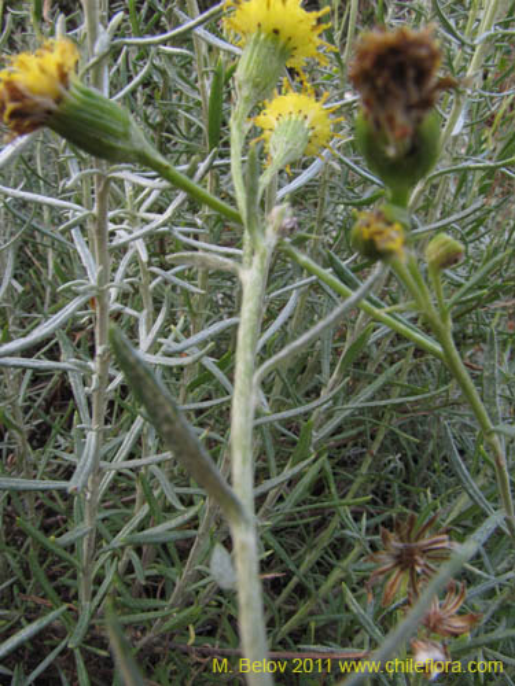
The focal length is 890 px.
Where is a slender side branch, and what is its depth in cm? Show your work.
Position in the image: (363, 303)
Edge pixels: (280, 244), (442, 357)
Apparent size = sqrt((442 - 280)**2 + (357 - 244)**2) = 198 px
Real size ~ 2.7 cm
Distance from the camera = focal length * real size / apparent size = 890 * 2.7 / 198 = 12.1 cm
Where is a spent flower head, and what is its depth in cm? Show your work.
Position in the image: (397, 80)
Edge pixels: (393, 155), (398, 29)
Apparent size = sqrt((398 - 393)**2 + (155 - 29)**2) = 126 px
Real size ~ 1.5 cm
Distance from the camera = focal length * real size / apparent size = 890 * 1.5 / 126 = 10.6 cm
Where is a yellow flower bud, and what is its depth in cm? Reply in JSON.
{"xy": [378, 236], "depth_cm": 11.2}
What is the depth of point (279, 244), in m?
0.123
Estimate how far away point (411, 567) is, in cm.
13.2
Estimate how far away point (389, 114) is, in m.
0.108
